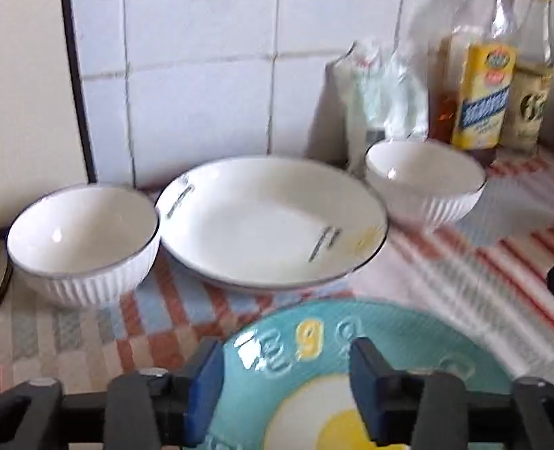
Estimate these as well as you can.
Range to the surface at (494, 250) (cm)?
It's roughly 46 centimeters from the lens.

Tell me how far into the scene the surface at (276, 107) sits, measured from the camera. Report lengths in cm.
It's 54 centimeters away.

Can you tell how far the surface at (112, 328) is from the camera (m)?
Roughly 0.36 meters from the viewpoint.

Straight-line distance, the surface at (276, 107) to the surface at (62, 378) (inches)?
They're about 14 inches apart.

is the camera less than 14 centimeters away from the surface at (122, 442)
Yes

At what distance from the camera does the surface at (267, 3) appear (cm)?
Depth: 47 centimeters.

